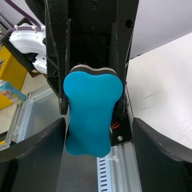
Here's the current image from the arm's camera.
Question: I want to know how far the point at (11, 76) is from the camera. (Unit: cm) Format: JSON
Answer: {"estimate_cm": 303.6}

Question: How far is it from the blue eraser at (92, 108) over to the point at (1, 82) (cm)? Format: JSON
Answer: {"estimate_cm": 91.3}

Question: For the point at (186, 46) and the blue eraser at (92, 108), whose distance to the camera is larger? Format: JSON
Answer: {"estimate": "point at (186, 46)"}

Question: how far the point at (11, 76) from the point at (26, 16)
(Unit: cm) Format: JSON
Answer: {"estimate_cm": 284.6}

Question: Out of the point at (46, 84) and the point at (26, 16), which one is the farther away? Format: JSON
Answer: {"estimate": "point at (46, 84)"}

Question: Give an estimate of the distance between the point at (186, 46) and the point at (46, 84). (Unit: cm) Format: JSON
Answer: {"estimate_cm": 65.8}

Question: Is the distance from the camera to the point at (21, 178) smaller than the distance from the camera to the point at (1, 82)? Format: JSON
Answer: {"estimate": true}

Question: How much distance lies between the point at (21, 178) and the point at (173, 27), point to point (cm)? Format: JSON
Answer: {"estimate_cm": 75.2}

